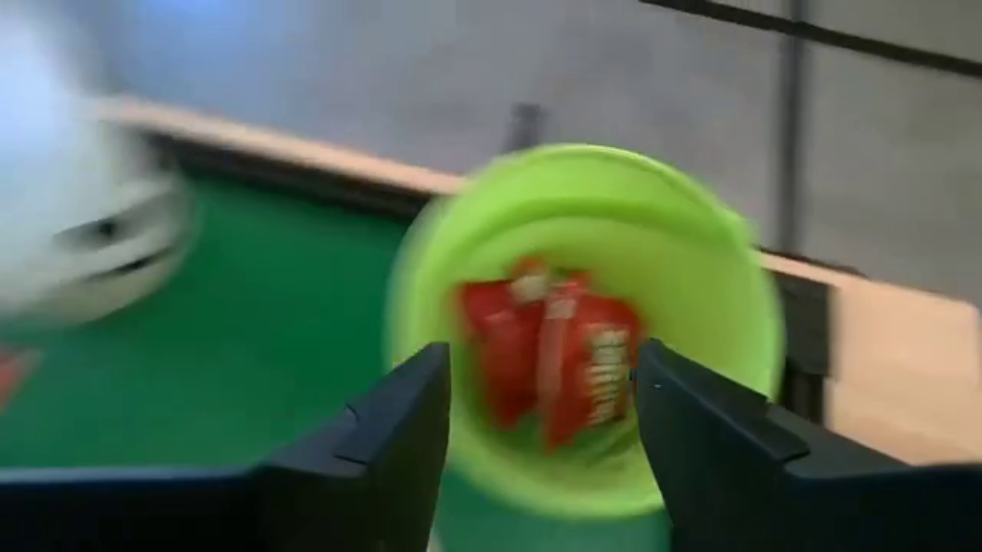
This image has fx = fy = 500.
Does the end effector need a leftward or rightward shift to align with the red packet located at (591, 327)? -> Right.
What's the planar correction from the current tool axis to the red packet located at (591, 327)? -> 0.034 m to the right, then 0.054 m down.
